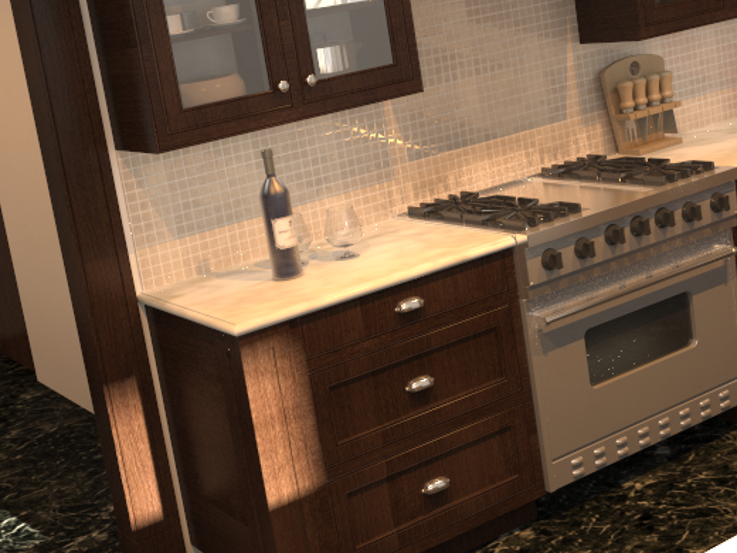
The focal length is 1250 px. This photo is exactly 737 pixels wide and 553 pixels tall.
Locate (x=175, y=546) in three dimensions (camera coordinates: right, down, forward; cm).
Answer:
(-59, 82, 386)

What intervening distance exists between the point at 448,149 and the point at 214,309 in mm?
1244

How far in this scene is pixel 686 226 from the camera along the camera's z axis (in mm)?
4005

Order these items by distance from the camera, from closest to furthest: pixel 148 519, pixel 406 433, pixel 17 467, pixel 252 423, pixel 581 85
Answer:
pixel 252 423, pixel 406 433, pixel 148 519, pixel 581 85, pixel 17 467

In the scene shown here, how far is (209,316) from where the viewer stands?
10.9 feet

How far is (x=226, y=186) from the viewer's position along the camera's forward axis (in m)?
3.82

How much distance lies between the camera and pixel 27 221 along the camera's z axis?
567 centimetres

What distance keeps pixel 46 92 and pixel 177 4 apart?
47 centimetres

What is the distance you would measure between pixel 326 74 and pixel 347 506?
123cm

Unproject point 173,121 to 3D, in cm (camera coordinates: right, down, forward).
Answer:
(-53, -42, 337)

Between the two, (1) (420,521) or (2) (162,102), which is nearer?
(2) (162,102)

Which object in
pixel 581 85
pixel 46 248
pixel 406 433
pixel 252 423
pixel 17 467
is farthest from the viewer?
pixel 46 248

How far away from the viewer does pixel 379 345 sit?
3.46 m

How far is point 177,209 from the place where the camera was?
3734mm

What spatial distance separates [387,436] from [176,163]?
1.02 metres

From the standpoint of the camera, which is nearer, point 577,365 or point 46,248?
point 577,365

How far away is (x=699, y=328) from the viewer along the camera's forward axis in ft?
13.6

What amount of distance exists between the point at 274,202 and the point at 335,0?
2.06 ft

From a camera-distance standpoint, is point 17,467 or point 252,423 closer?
point 252,423

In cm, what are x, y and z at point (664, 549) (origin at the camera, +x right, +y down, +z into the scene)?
(84, 77, 364)

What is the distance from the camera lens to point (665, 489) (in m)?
4.00

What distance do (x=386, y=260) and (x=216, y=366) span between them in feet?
1.94

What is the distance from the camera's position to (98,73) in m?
3.55
